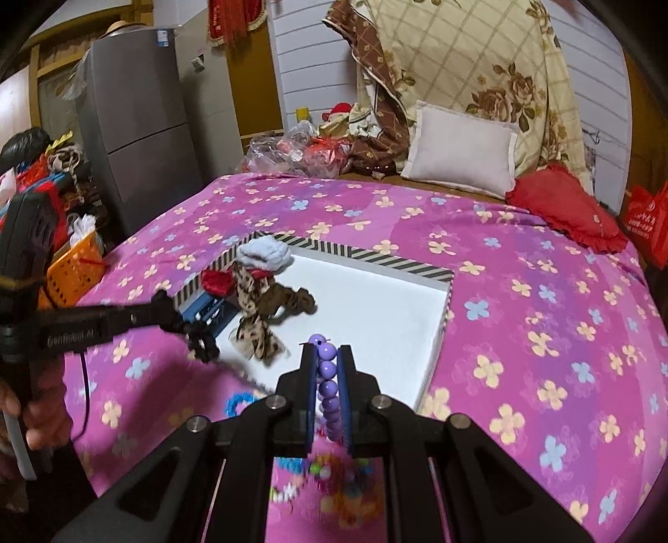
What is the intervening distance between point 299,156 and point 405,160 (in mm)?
415

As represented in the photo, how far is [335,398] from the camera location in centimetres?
11.9

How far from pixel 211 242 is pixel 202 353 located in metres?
0.388

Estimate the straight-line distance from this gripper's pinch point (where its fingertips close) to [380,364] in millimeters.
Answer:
141

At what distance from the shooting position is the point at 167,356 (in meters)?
0.285

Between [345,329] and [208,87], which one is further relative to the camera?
[208,87]

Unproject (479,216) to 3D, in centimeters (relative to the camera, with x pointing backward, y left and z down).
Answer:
(-43.5, -32.0, -14.0)

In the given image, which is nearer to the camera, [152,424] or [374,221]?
[152,424]

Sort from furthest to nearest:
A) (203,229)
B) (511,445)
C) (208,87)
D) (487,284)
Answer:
1. (208,87)
2. (203,229)
3. (487,284)
4. (511,445)

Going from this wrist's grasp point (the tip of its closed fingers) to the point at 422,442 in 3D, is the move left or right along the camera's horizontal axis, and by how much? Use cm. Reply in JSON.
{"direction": "right", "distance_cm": 2.6}

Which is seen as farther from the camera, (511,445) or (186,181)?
(186,181)

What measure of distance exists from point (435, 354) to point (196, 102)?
2.009 meters

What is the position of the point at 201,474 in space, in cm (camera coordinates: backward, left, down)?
(-4.9, 3.3, 5.1)

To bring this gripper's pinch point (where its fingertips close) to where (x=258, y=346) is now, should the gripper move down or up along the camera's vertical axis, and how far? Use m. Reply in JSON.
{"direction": "down", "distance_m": 0.025}

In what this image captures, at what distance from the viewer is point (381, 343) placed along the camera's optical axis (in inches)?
10.60

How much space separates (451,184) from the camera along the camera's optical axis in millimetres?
726

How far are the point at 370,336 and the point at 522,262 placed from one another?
32.4 cm

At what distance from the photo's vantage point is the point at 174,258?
0.475 metres

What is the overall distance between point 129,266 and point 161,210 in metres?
0.888

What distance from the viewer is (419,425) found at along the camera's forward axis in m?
0.065

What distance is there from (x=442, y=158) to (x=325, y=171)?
41.2 cm

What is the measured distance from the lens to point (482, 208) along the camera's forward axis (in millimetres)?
492

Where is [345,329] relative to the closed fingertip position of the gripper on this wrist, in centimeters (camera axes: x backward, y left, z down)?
(-16.2, -2.6, 1.3)

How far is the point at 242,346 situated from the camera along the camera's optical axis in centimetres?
26.7

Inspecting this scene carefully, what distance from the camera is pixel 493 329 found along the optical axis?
259 mm

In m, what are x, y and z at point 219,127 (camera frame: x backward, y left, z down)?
(-1.362, 0.680, -1.055)

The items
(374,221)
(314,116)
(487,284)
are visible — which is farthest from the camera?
(314,116)
